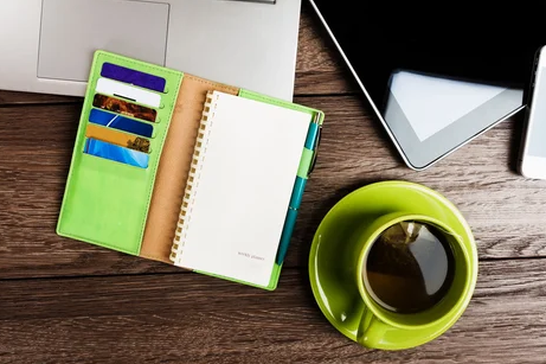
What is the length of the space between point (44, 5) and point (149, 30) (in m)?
0.10

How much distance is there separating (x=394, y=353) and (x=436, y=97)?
0.84 ft

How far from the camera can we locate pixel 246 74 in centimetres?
59

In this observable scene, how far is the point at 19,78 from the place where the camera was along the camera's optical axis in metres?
0.60

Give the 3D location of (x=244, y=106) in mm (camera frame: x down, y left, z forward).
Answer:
(-72, 27, 597)

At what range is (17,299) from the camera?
637 millimetres

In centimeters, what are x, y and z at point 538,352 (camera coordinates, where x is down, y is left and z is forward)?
(17, -27, 63)

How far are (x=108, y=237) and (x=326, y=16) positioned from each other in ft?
0.99

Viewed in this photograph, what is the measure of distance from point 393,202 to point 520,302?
0.17 metres

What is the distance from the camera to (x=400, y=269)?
1.84 feet

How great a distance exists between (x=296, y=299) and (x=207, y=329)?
9 cm

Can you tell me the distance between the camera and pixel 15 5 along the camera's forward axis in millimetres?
586

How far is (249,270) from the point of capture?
2.02ft

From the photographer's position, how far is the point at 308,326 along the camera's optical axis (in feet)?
2.07

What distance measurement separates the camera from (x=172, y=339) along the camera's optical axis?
0.64 m

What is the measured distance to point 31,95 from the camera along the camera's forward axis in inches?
24.5

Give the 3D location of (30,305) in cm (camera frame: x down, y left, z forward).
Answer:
(12, 24, 64)

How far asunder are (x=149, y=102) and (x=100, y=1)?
0.10 meters
